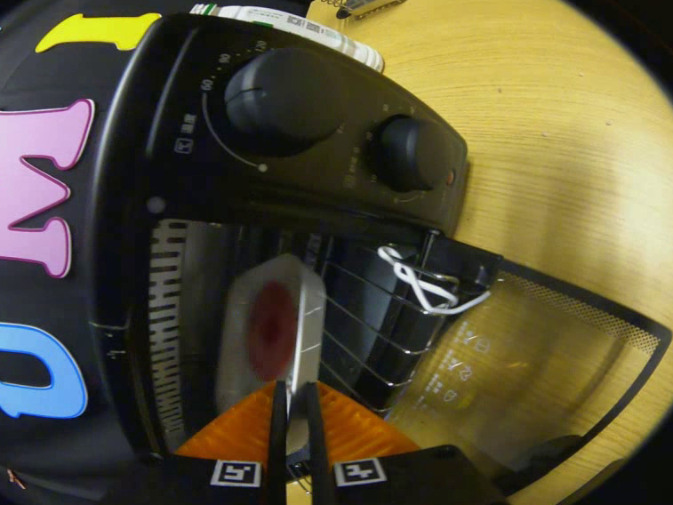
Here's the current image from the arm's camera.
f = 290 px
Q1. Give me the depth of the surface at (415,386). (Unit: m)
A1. I'd say 0.196m.

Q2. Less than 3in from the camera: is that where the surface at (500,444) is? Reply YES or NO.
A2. NO.

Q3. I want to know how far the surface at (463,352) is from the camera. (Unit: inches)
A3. 6.8in.

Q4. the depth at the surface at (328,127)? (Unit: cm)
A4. Looks like 7.7cm.

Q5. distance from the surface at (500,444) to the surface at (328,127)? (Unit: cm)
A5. That's roughly 22.6cm.

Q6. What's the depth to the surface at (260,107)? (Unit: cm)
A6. 6.5cm, roughly.

